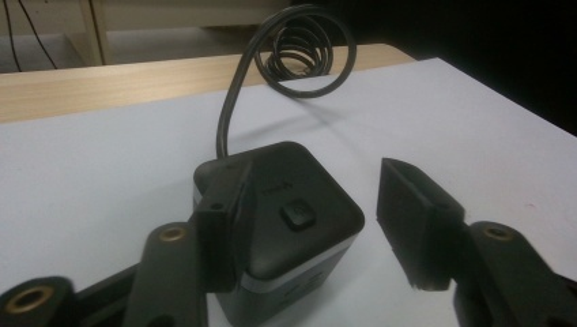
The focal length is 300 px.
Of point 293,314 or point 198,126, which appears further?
point 198,126

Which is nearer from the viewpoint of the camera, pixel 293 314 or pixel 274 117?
pixel 293 314

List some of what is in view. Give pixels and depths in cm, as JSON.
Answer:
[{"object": "black cube-shaped power socket", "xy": [300, 230], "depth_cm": 11.5}, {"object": "coil", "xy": [302, 57], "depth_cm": 38.7}]

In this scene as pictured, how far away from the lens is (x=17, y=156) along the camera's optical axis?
0.575 feet

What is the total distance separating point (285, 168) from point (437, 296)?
124mm

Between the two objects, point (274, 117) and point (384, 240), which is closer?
point (384, 240)

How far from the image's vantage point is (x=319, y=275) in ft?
0.460

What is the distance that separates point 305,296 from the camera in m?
0.156

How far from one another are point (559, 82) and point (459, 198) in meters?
0.400

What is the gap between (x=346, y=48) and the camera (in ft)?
1.571

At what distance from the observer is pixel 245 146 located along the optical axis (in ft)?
0.744

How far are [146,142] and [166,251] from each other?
0.544ft

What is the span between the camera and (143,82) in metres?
0.291

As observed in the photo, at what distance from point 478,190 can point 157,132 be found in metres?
0.271

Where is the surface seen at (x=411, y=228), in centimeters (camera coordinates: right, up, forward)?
(3.4, -1.8, 8.1)

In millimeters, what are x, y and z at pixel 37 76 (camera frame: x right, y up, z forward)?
(-225, 78, 262)

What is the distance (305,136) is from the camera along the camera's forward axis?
253 millimetres

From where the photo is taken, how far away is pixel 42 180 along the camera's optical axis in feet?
0.550
